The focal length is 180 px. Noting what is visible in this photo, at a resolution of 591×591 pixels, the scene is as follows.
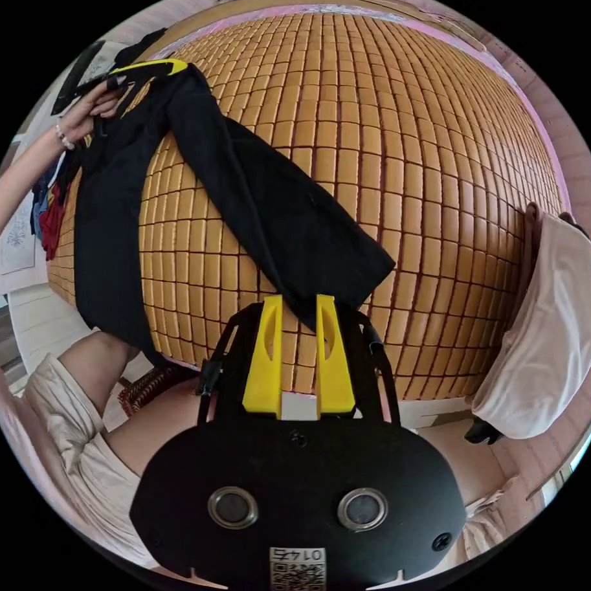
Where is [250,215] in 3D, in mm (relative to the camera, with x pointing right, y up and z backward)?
(-49, 88, -184)

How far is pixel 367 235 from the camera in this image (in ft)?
0.563

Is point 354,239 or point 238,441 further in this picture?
point 354,239

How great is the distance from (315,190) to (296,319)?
0.463 feet

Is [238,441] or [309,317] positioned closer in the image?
[238,441]

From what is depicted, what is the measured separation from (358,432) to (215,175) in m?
0.262

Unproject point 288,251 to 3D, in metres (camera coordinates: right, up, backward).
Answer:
(-0.008, 0.046, -0.186)

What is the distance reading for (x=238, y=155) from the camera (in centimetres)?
17.3

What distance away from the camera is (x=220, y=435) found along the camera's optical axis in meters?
0.043

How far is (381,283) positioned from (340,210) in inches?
3.47

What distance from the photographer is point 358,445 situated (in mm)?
40

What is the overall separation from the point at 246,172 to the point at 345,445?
240 mm

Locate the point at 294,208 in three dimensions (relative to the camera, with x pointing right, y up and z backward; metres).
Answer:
(-0.001, 0.092, -0.177)

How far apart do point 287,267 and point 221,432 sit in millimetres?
163

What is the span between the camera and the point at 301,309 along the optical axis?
0.639 feet

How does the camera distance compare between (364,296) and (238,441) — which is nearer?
(238,441)

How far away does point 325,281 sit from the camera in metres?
0.186

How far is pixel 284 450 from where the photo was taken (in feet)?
0.131

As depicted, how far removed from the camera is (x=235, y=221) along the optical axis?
0.188 m

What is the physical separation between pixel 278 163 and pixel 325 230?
0.093m

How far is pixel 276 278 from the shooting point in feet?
0.622
